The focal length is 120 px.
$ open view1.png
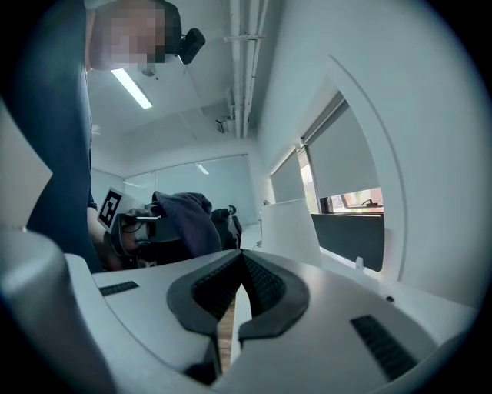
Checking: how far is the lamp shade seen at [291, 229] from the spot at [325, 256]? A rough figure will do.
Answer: 66 cm
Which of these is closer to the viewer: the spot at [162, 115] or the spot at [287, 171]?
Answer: the spot at [287, 171]
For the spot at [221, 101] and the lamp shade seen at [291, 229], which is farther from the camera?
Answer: the spot at [221, 101]
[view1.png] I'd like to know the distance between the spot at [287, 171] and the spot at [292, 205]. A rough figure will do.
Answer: 158 cm
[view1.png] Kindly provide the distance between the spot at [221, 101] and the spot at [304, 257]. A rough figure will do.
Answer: 324 cm
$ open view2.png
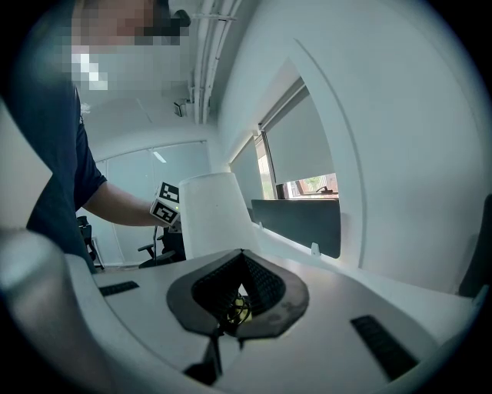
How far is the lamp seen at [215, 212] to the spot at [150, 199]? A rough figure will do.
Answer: 275 cm
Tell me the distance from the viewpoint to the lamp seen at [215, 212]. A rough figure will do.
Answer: 17 cm
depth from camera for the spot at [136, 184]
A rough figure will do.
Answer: 196 cm
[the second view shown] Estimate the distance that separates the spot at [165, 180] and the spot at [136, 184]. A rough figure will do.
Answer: 65 cm
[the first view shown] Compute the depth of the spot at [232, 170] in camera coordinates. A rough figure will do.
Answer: 276 cm
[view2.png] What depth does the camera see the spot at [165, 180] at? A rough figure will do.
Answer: 219 cm
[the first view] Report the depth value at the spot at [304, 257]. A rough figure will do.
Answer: 21 cm
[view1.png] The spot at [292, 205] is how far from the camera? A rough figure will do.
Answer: 24 cm
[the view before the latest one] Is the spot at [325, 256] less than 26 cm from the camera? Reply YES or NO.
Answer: NO
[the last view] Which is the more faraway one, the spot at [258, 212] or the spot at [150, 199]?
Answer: the spot at [150, 199]
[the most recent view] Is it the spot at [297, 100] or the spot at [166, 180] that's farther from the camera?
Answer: the spot at [166, 180]
